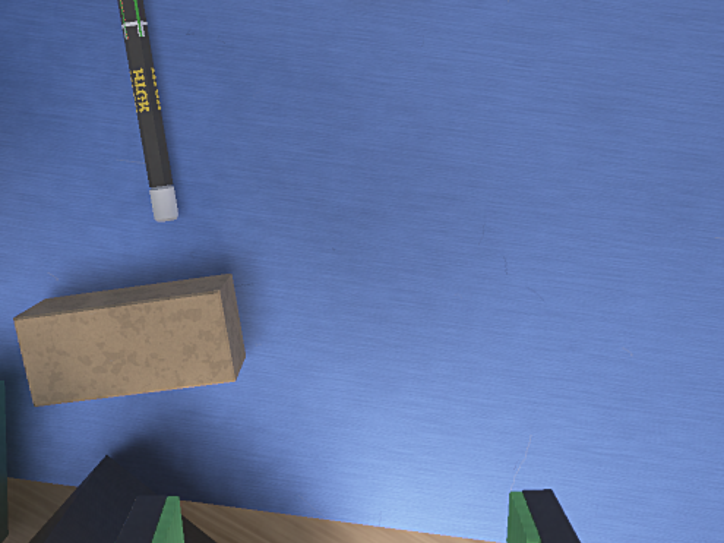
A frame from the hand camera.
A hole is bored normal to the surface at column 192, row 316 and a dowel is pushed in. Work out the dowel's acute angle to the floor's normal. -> ~0°
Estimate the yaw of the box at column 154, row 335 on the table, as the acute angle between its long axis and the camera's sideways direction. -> ~7°
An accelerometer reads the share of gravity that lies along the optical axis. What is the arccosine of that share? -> ~11°
